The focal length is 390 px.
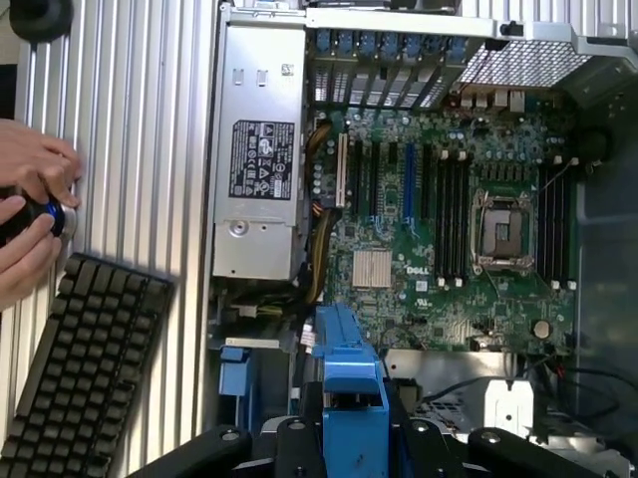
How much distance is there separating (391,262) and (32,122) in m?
0.480

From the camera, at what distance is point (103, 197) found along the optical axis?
48.4cm

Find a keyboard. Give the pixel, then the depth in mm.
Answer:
(81,369), 443 mm

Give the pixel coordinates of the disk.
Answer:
(349,373)

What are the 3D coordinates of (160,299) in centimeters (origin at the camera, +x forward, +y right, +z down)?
(45.9, -18.5, 6.5)

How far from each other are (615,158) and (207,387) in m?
0.476

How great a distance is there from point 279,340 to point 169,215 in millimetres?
238

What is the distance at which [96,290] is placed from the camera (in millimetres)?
445

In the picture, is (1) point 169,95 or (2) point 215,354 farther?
(1) point 169,95

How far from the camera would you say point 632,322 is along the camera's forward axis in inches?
15.28

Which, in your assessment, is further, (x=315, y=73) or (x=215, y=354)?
(x=315, y=73)

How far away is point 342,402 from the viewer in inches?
4.37

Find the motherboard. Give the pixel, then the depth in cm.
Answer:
[449, 229], 46.8 cm

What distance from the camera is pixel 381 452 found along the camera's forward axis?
103 millimetres

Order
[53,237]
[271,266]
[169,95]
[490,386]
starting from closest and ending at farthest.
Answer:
[271,266] < [490,386] < [53,237] < [169,95]

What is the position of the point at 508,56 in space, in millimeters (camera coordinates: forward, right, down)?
(359, 176, -174)

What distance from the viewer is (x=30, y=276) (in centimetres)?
42.7

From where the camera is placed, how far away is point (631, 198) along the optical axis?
396 mm

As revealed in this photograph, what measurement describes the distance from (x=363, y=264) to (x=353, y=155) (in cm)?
13.0

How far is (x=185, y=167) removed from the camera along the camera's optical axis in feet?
1.596
